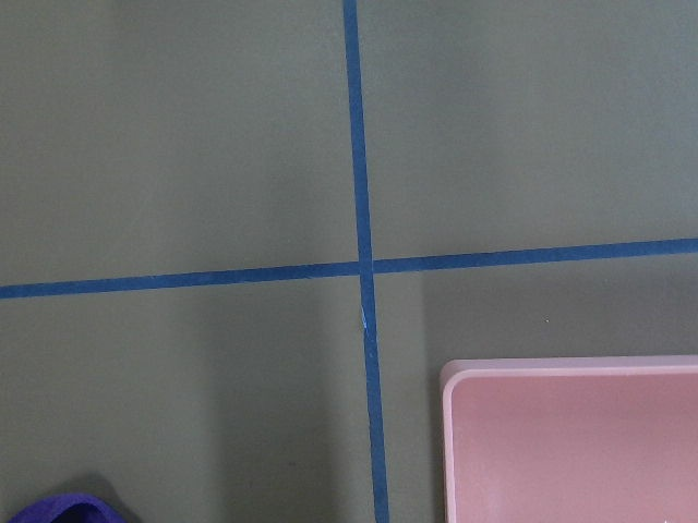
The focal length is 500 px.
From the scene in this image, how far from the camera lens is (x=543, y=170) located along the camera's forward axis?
36.7 centimetres

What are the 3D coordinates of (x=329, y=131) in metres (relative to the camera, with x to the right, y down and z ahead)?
(-0.015, -0.097, 0.378)

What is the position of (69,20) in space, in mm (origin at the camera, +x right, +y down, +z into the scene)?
(-220, -189, 394)

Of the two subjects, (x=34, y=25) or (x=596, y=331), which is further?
(x=34, y=25)

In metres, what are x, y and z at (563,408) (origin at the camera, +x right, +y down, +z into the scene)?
(0.151, 0.105, 0.355)

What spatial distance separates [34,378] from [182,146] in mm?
212

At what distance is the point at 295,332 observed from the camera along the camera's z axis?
37.4 cm

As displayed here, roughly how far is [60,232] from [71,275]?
34mm

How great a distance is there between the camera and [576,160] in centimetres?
36.6

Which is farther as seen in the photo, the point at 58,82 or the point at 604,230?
the point at 58,82

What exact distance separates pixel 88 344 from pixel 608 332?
384 millimetres

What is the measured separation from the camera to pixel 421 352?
368 millimetres

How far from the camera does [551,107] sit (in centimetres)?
36.8

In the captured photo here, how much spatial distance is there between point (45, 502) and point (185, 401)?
0.123m

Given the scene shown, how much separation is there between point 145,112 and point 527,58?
0.291 m

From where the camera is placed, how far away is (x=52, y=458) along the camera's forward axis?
15.04 inches

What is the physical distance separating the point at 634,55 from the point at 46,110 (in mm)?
447

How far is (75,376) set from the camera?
38.3 centimetres

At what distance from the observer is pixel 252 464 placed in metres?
0.372

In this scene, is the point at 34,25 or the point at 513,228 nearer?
the point at 513,228

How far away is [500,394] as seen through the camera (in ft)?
1.178
